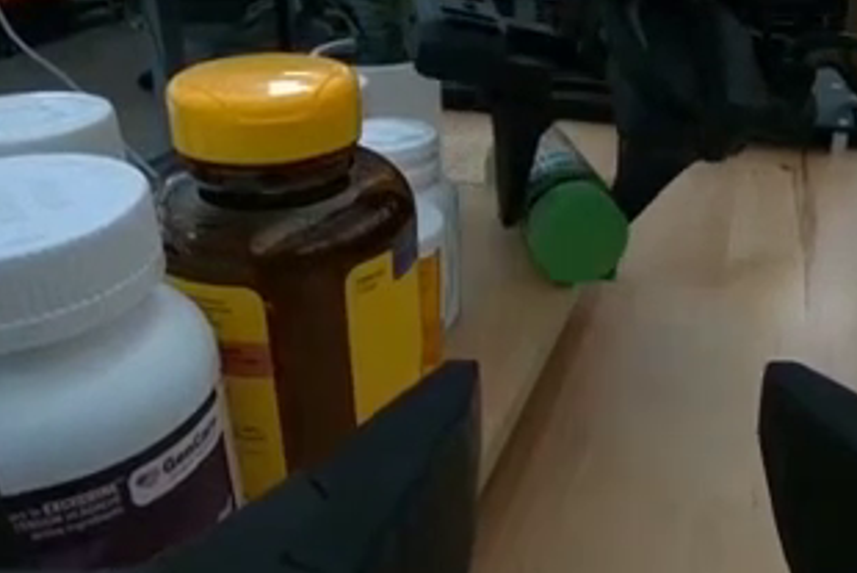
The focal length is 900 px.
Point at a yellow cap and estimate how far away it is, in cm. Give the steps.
Location: (264, 109)
Edge pixels: (169, 118), (359, 101)
Apparent size = √((359 − 169)² + (118 − 101)²) = 191 px
Physical size ≈ 4.4 cm
Depth = focal length × physical size / apparent size = 900 × 4.4 / 191 = 20.7 cm
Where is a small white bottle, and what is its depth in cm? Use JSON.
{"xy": [48, 352], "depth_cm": 15.8}
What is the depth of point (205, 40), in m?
3.409
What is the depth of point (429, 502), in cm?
7.6
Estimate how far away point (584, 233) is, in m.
0.405
